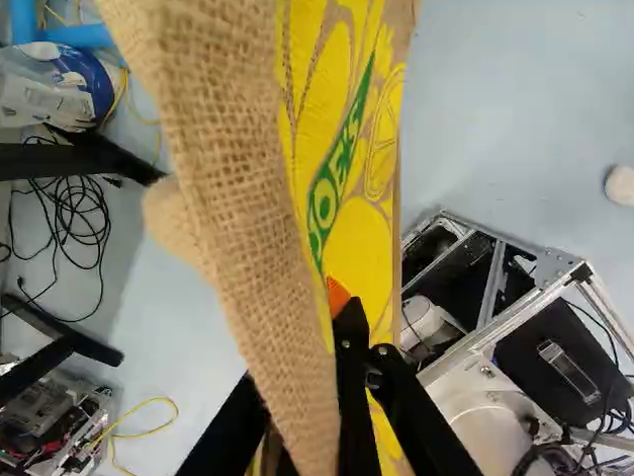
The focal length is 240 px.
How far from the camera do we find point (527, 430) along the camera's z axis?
35.0cm

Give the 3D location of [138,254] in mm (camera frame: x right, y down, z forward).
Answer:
(-704, 67, 974)

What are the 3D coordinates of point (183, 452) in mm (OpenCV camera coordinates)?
(-733, 1173, 1275)

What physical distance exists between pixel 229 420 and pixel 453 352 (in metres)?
0.379

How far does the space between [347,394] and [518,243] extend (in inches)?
18.65

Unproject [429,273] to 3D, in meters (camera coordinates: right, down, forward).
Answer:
(0.268, 0.086, 0.562)

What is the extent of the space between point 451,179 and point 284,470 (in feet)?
2.980

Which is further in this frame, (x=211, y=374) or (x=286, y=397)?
(x=211, y=374)

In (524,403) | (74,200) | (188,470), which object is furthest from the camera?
(74,200)

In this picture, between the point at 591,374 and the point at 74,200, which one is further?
the point at 74,200

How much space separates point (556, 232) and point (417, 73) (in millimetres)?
737

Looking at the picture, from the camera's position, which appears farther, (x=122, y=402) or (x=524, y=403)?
(x=122, y=402)

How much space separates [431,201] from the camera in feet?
2.720

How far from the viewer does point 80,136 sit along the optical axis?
824 mm

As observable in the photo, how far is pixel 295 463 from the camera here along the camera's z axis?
7.5 centimetres

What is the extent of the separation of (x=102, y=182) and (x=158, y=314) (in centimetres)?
55.3

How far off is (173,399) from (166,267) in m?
0.710

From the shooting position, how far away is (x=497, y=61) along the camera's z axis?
706 millimetres

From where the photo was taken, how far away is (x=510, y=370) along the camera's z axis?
361mm

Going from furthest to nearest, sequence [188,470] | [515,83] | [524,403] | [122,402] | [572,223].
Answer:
[122,402], [572,223], [515,83], [524,403], [188,470]

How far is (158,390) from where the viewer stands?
1.162 m

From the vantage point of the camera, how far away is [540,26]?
0.671 metres

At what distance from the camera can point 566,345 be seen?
1.200 ft
